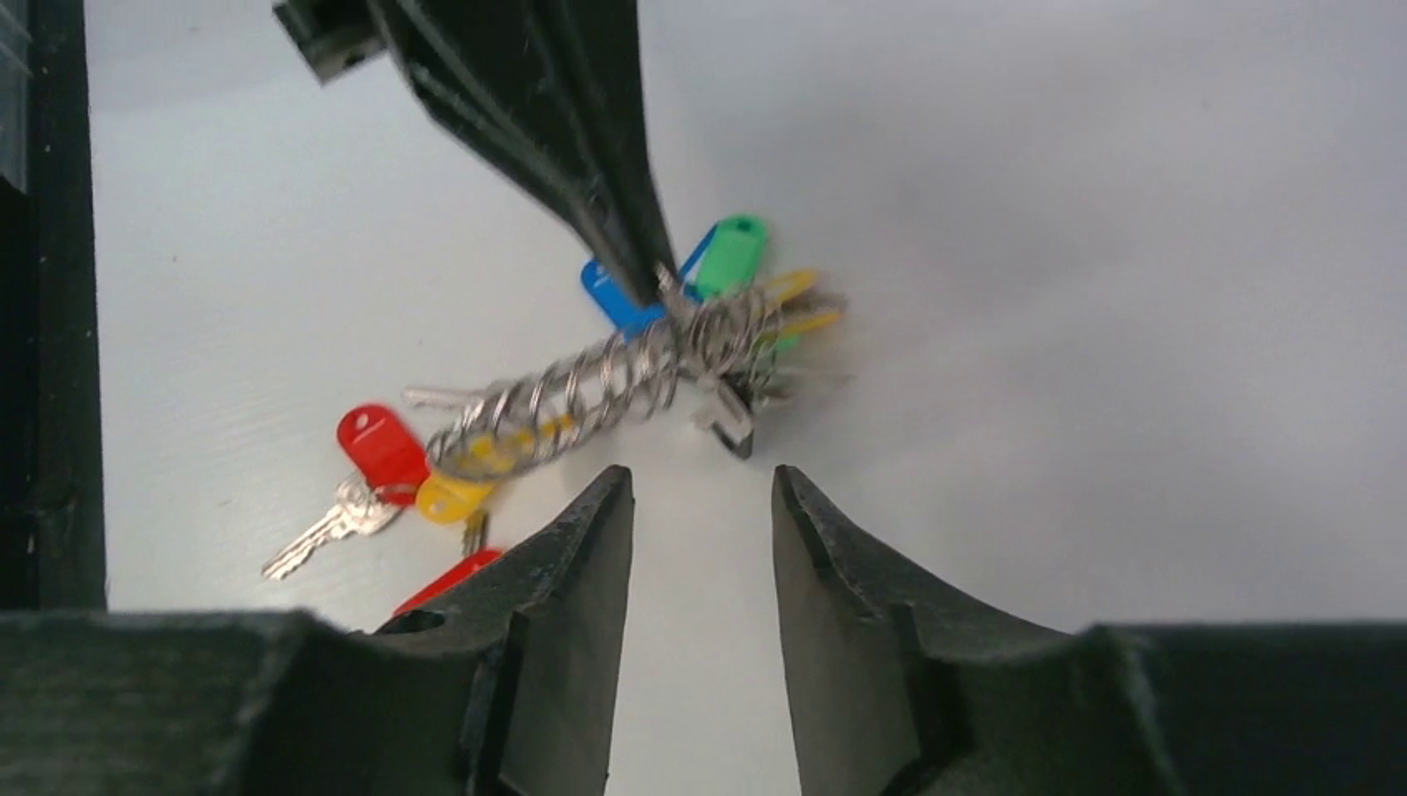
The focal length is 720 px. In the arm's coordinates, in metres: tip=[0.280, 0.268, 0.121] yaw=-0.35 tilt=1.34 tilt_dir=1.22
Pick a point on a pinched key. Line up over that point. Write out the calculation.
Pinched key: at (359, 514)
Spot straight below the gripper: (698, 586)
Gap right in the picture ≈ -0.125 m
Gap up in the picture ≈ 0.026 m
Picture right, in the arm's axes = (cos(yaw), sin(yaw)) = (cos(-0.35), sin(-0.35)) = (0.939, -0.343)
Picture up, in the arm's axes = (-sin(yaw), cos(yaw)) = (0.343, 0.939)
Move = gap right * picture right + gap up * picture up = -0.125 * (0.939, -0.343) + 0.026 * (0.343, 0.939) = (-0.108, 0.067) m
Target = tip + move = (0.280, 0.268) + (-0.108, 0.067) = (0.172, 0.335) m
Length of the move = sqrt((-0.108)^2 + 0.067^2) = 0.127 m
Already lined up (within 0.02 m)? 0.127 >= 0.02, so no
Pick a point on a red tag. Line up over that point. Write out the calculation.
Red tag: at (384, 448)
Spot straight below the gripper: (698, 586)
Gap right in the picture ≈ -0.119 m
Gap up in the picture ≈ 0.050 m
Picture right, in the arm's axes = (cos(yaw), sin(yaw)) = (cos(-0.35), sin(-0.35)) = (0.939, -0.343)
Picture up, in the arm's axes = (-sin(yaw), cos(yaw)) = (0.343, 0.939)
Move = gap right * picture right + gap up * picture up = -0.119 * (0.939, -0.343) + 0.050 * (0.343, 0.939) = (-0.095, 0.088) m
Target = tip + move = (0.280, 0.268) + (-0.095, 0.088) = (0.185, 0.356) m
Length of the move = sqrt((-0.095)^2 + 0.088^2) = 0.129 m
Already lined up (within 0.02 m)? 0.129 >= 0.02, so no
